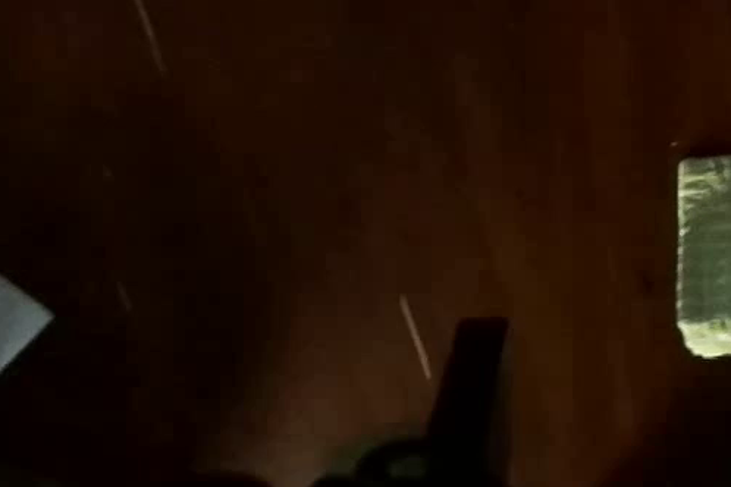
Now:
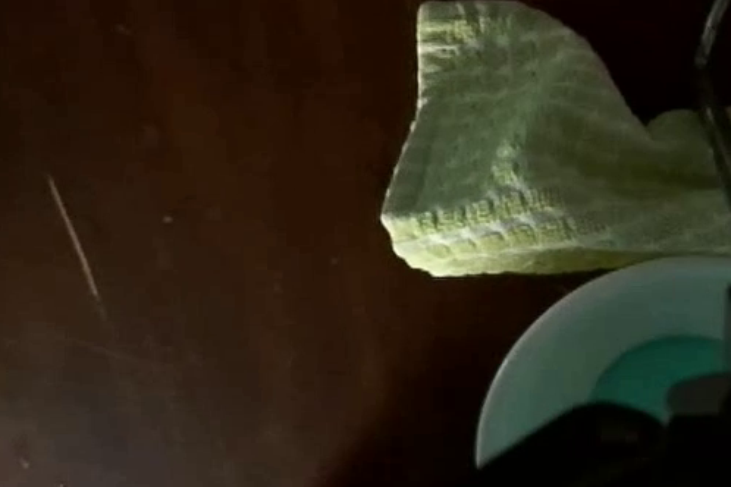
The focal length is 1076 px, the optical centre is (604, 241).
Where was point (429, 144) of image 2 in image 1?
[697, 264]
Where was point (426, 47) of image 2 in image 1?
[685, 192]
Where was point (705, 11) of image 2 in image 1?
out of view
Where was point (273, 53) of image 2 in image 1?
[572, 200]
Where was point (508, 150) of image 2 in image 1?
out of view
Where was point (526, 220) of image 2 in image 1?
out of view
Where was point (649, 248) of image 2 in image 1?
out of view
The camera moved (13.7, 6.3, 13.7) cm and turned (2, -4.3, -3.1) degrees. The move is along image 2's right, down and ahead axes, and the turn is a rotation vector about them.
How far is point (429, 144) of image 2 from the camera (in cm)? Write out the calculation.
Same point in image 1: (697, 264)
Lens distortion: small
Corrected for the turn = (697, 264) rotated by (-2, 4.3, 3.1) degrees = (777, 309)
Parallax in x = 777 − 429 = 348 px
Pixels from centre = 777 − 604 = 173 px
Depth = (focal length × move right − pixels from centre × move ahead) ÷ parallax = (1076 × 13.7 − 173 × 13.7) ÷ 348 = (14741.2 − 2370.1) ÷ 348 = 12371.1 ÷ 348 = 35.5 cm
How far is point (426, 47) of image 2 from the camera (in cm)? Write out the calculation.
Same point in image 1: (685, 192)
Lens distortion: small
Corrected for the turn = (685, 192) rotated by (-2, 4.3, 3.1) degrees = (768, 236)
Parallax in x = 768 − 426 = 342 px
Pixels from centre = 768 − 604 = 164 px
Depth = (focal length × move right − pixels from centre × move ahead) ÷ parallax = (1076 × 13.7 − 164 × 13.7) ÷ 342 = (14741.2 − 2246.8) ÷ 342 = 12494.4 ÷ 342 = 36.5 cm
